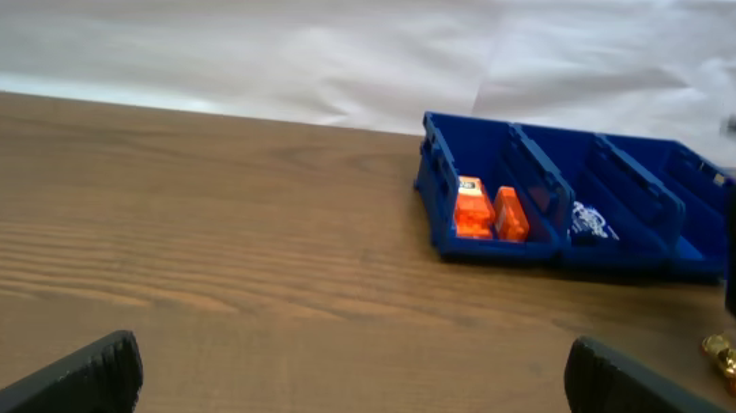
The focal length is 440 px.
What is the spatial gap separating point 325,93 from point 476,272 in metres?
0.339

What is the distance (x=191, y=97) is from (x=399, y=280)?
0.414 meters

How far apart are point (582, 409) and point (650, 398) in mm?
19

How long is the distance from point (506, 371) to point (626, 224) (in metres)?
0.225

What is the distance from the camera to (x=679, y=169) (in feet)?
1.657

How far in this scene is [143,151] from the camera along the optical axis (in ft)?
1.626

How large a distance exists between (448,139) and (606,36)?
0.924 ft

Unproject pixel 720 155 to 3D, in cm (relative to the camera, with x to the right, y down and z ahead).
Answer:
(53.2, -7.8, 69.0)

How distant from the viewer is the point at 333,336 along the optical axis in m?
0.315

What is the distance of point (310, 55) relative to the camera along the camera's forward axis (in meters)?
0.582

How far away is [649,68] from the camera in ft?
2.004

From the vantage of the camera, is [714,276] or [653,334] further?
[714,276]

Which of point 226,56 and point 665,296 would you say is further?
point 226,56

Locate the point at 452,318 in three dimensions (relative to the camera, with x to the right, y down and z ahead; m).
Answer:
(0.065, 0.087, 0.348)

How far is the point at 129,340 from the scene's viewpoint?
9.6 centimetres

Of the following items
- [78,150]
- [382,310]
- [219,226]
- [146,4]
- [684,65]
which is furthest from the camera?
[684,65]

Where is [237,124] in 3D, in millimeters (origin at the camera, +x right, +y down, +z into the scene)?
(-180, -113, 595)

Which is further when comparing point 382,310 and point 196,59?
point 196,59

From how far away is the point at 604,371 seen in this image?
0.082m

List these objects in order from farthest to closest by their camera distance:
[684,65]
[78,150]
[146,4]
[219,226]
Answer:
[684,65] → [146,4] → [78,150] → [219,226]

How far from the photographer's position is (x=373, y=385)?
286 mm

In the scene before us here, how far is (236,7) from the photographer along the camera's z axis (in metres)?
0.545

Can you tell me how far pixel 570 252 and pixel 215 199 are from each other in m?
0.336
